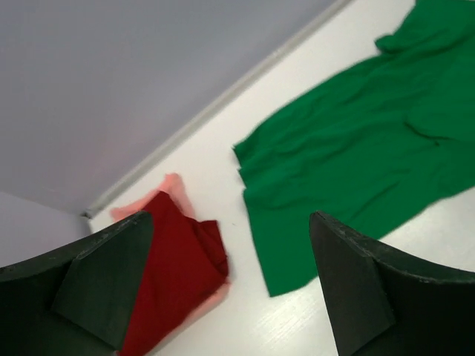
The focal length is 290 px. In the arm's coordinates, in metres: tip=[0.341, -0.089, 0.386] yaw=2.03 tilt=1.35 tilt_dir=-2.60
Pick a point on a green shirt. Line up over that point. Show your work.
Green shirt: pixel (356, 156)
Where the gripper would land: (316, 284)
Error right in the picture ≈ 0.097 m
Error up in the picture ≈ 0.213 m
Picture right, in the arm's axes = (cos(yaw), sin(yaw)) = (cos(2.03), sin(2.03)) = (-0.443, 0.896)
Picture up, in the arm's axes = (-sin(yaw), cos(yaw)) = (-0.896, -0.443)
Move = error right × picture right + error up × picture up = 0.097 × (-0.443, 0.896) + 0.213 × (-0.896, -0.443) = (-0.234, -0.007) m
Target = tip + move = (0.341, -0.089) + (-0.234, -0.007) = (0.107, -0.096) m
Distance to move = √((-0.234)² + (-0.007)²) = 0.234 m
Lined up before moving (within 0.02 m)? 0.234 ≥ 0.02, so no
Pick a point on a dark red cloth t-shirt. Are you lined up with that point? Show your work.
Dark red cloth t-shirt: pixel (174, 267)
Where the gripper would land: (316, 284)
Error right in the picture ≈ -0.228 m
Error up in the picture ≈ 0.033 m
Picture right, in the arm's axes = (cos(yaw), sin(yaw)) = (cos(2.03), sin(2.03)) = (-0.443, 0.896)
Picture up, in the arm's axes = (-sin(yaw), cos(yaw)) = (-0.896, -0.443)
Move = error right × picture right + error up × picture up = -0.228 × (-0.443, 0.896) + 0.033 × (-0.896, -0.443) = (0.071, -0.219) m
Target = tip + move = (0.341, -0.089) + (0.071, -0.219) = (0.412, -0.308) m
Distance to move = √(0.071² + (-0.219)²) = 0.230 m
Lined up (within 0.02 m)? 0.230 ≥ 0.02, so no
